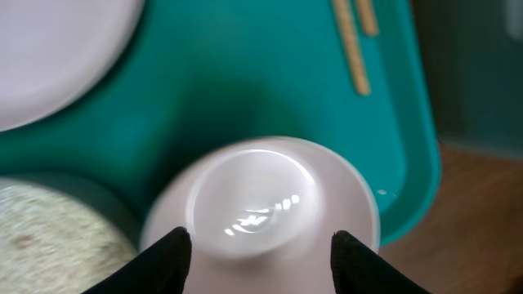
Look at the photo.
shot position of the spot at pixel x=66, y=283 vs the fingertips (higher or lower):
lower
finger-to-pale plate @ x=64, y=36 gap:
6 in
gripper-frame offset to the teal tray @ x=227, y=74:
1 in left / 2 in up / 4 in forward
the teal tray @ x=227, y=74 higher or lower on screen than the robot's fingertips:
higher
